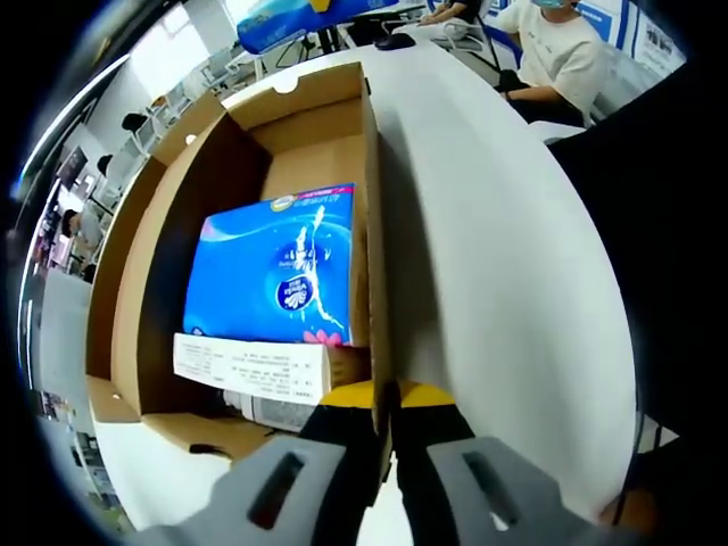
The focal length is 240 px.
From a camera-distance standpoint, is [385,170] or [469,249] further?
[385,170]

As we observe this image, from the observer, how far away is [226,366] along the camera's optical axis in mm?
102

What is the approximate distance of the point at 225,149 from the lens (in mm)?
188

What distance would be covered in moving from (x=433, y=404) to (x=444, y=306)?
9.0 cm

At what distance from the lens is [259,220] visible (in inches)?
5.48

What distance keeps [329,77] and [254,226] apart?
163 mm

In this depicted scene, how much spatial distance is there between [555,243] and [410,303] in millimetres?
139

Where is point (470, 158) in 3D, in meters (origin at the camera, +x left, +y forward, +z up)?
(-0.091, 0.209, 0.119)

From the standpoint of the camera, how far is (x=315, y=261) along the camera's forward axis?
0.401ft

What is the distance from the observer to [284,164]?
244 millimetres

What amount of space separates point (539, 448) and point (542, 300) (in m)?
0.117

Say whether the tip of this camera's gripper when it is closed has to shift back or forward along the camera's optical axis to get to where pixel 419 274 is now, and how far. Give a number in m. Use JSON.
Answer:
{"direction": "forward", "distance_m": 0.052}

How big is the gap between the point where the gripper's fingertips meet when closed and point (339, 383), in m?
0.024

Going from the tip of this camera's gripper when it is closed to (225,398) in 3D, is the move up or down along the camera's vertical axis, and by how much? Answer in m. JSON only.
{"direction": "down", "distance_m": 0.046}

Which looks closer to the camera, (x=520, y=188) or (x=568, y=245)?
(x=568, y=245)

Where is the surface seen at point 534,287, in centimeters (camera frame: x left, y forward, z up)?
(-11.9, 15.8, -0.8)

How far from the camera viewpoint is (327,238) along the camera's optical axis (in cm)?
12.6

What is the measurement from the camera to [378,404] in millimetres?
82

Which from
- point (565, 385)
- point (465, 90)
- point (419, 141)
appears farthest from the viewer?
point (465, 90)

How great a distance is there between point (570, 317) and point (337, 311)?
174 mm

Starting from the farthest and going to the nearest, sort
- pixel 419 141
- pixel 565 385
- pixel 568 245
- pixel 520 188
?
pixel 419 141
pixel 520 188
pixel 568 245
pixel 565 385

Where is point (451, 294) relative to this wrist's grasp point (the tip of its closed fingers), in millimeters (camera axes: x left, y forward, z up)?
(-54, 43, 38)

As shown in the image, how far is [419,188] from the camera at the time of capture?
8.02 inches

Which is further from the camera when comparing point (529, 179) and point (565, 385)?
point (529, 179)

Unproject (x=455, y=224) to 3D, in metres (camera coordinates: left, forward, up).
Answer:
(-0.062, 0.186, 0.043)

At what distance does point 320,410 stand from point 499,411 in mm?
126

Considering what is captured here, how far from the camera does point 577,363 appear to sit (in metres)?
0.131
